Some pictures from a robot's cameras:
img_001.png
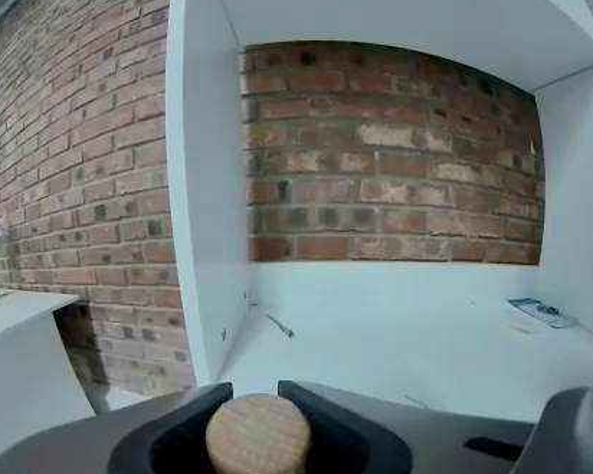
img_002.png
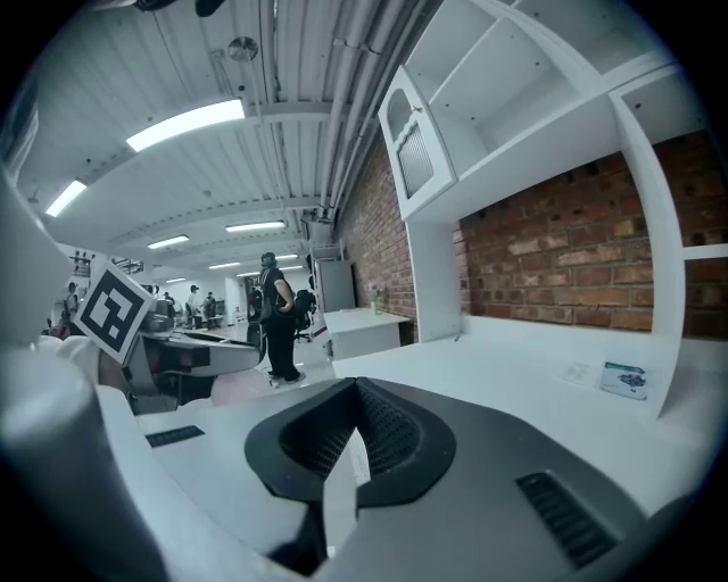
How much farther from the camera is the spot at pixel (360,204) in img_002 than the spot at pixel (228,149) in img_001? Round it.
1.85 metres
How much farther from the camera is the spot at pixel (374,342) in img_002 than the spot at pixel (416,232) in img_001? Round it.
0.73 metres
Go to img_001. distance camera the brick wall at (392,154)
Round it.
0.46 metres
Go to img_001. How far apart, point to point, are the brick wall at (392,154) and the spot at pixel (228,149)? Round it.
0.35 metres
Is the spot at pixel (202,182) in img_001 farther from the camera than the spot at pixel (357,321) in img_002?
no
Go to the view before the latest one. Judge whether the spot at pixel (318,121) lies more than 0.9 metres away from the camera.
no
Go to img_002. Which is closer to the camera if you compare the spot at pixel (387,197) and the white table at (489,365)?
the white table at (489,365)
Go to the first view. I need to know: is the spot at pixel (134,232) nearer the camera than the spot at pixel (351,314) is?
no
